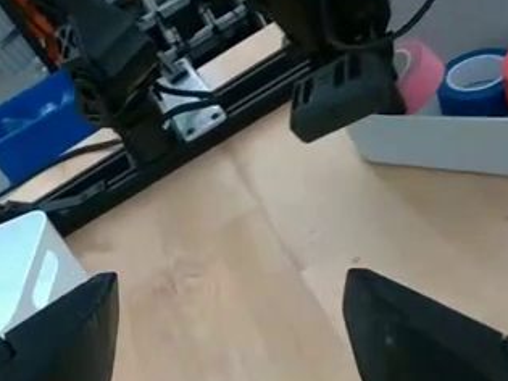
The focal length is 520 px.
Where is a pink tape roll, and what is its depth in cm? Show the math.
Pixel: (420, 63)
Opposite edges: (416, 39), (424, 103)
Size in pixels = sqrt((424 - 416)^2 + (103 - 39)^2) = 64 px
Actual size ≈ 4.9 cm
Distance from the camera = focal length * actual size / size in pixels = 520 * 4.9 / 64 = 39.8 cm
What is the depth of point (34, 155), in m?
2.184
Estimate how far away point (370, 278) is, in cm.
10.0
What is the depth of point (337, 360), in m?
0.325
